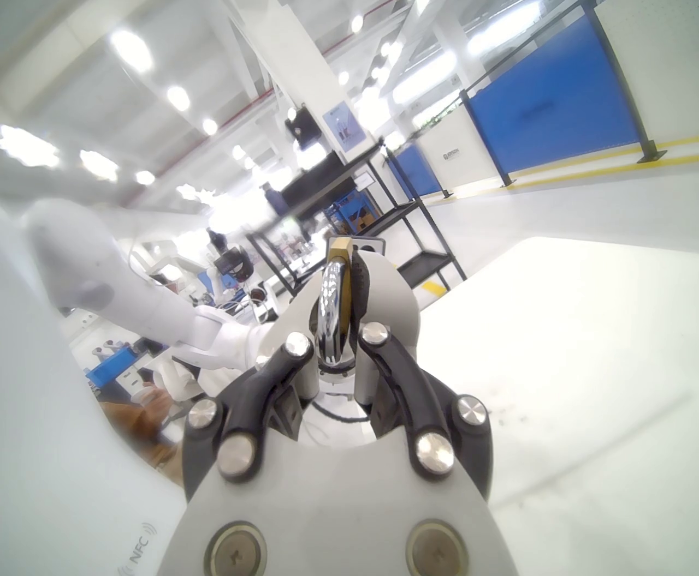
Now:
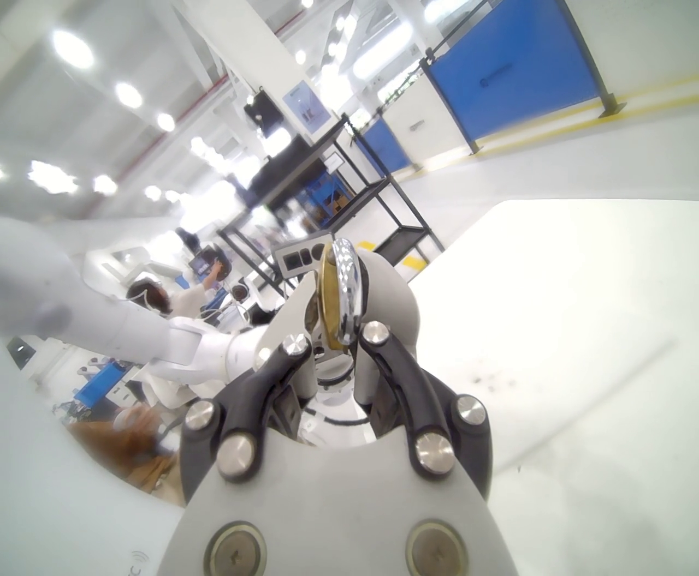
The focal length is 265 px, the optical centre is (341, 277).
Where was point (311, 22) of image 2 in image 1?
[358, 46]
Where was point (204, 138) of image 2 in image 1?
[243, 146]
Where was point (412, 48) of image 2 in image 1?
[453, 78]
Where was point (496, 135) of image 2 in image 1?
[530, 170]
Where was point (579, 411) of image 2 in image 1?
[588, 455]
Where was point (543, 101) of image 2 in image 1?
[580, 141]
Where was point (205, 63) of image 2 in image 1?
[253, 75]
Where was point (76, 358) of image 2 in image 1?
[92, 338]
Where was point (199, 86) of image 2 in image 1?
[245, 96]
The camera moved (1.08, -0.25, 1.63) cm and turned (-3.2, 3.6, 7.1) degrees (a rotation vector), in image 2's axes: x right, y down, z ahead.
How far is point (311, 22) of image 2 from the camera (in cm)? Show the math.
Same point in image 1: (358, 46)
Lens distortion: too large to triangulate
Depth ≈ 376.1 cm
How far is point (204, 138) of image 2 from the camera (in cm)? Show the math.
Same point in image 1: (243, 146)
Lens distortion: small
With the camera's turn undone = (243, 146) rotated by (3.2, -3.6, -7.1) degrees = (203, 138)
Parallax in x = 203 - 204 = -1 px, too small to triangulate
Depth ≈ 442.8 cm
